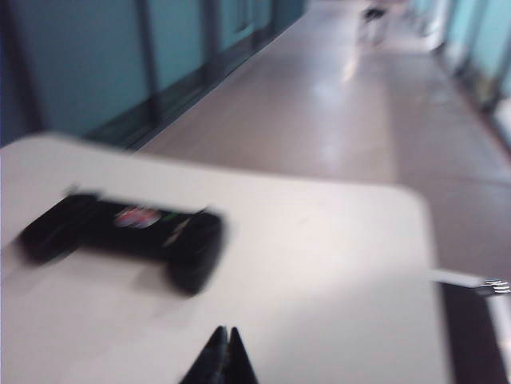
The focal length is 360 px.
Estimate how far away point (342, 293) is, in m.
0.389
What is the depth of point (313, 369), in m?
0.316
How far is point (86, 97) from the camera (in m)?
1.839
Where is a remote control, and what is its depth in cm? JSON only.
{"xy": [128, 235], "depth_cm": 41.7}
